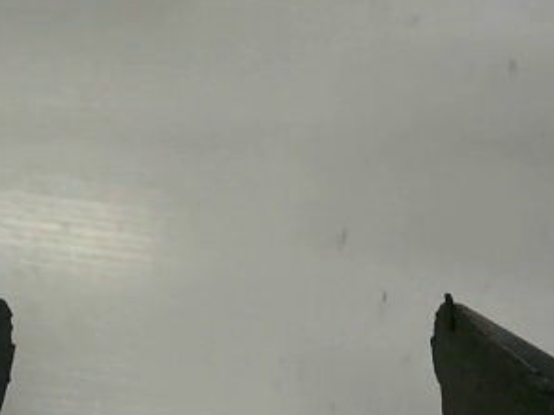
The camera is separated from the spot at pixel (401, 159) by 36.8 centimetres.
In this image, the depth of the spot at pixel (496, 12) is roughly 37.6 centimetres.
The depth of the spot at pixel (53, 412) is 35.9 centimetres.
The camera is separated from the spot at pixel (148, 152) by 37.4 centimetres.
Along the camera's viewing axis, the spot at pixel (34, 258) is 36.9 centimetres out.
